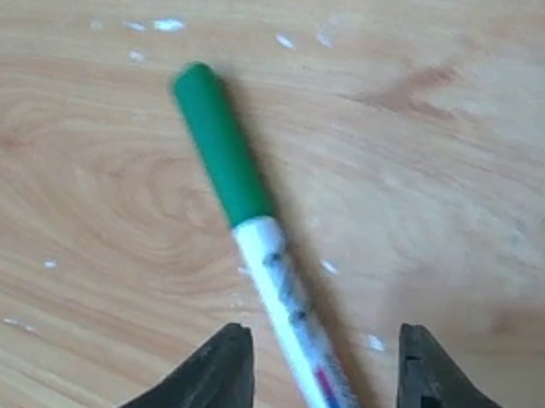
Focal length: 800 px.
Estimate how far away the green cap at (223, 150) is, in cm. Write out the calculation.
Real size ≈ 4.1 cm
Edge pixels: (188, 67), (252, 217)
Size in pixels = √((252 - 188)² + (217 - 67)²) = 163 px
Distance = focal length × real size / size in pixels = 800 × 4.1 / 163 = 20.1 cm
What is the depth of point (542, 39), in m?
0.16
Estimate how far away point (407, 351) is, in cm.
13.5
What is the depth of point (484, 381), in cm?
16.6
